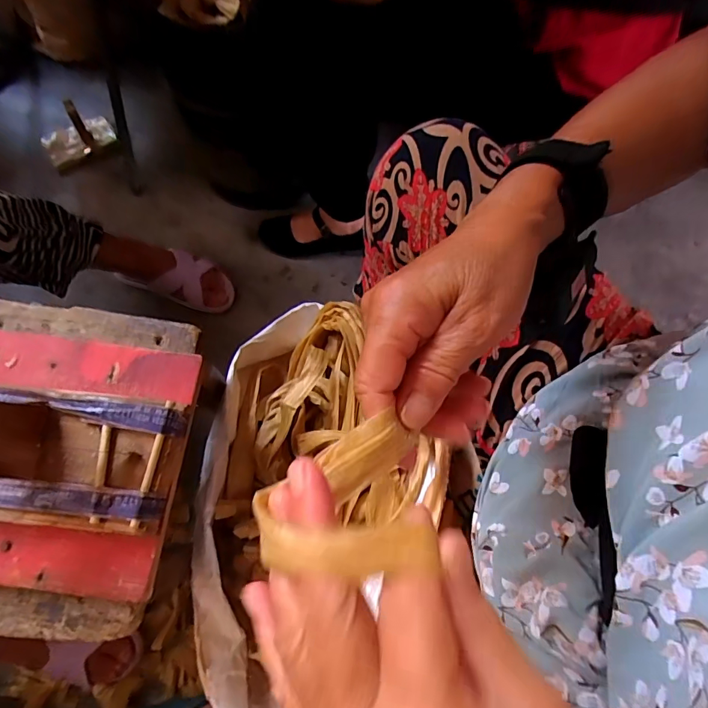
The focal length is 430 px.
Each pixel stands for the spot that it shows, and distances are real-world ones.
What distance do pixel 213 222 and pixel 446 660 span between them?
837mm

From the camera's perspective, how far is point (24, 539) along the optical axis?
28.6 centimetres

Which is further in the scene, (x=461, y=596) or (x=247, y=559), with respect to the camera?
(x=247, y=559)

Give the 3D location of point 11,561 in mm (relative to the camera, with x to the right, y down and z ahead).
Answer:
(-222, 134, 281)

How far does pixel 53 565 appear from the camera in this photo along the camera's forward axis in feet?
0.929

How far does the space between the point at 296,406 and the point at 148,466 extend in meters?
0.154

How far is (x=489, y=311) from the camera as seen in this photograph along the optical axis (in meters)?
0.190

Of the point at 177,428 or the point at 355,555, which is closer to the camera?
the point at 355,555

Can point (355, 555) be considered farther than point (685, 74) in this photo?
No

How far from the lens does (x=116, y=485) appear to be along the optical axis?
0.280 m

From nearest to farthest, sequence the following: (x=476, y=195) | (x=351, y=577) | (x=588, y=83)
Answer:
(x=351, y=577)
(x=476, y=195)
(x=588, y=83)

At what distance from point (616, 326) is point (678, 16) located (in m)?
0.402

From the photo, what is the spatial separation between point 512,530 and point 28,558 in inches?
13.00

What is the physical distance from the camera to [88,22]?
706mm

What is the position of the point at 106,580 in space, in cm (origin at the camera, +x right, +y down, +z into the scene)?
(-16.1, 14.7, 28.2)

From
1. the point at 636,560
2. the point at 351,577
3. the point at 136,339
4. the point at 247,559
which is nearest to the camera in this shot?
the point at 351,577

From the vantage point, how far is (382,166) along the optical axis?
1.392 ft

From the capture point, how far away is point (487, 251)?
0.194 metres

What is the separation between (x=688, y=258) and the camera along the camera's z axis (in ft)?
2.985

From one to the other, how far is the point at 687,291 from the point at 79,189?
1231 mm

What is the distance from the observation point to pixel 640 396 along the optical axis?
10.62 inches

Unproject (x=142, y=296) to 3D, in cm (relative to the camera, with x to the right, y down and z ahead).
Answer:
(-38.4, -10.5, 78.7)

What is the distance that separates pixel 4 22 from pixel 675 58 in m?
1.129
